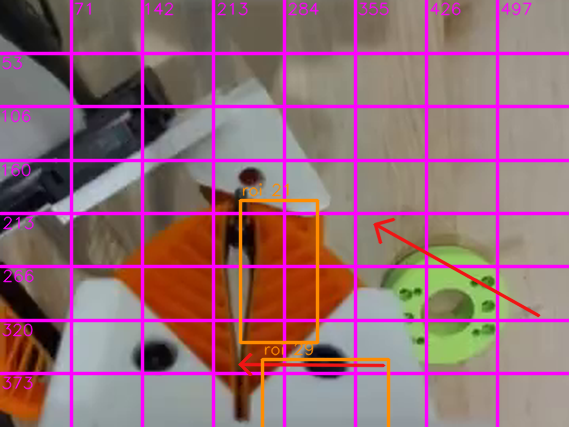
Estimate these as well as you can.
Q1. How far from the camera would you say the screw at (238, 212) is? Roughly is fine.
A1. About 18 cm

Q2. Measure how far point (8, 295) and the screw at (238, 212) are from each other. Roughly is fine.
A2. About 11 cm

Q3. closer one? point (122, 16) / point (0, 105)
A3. Point (0, 105)

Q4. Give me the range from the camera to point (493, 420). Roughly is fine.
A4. About 48 cm

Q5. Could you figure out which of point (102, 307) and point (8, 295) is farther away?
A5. Point (8, 295)

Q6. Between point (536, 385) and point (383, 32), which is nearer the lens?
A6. Point (383, 32)

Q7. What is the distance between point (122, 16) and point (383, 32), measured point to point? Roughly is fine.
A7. About 16 cm

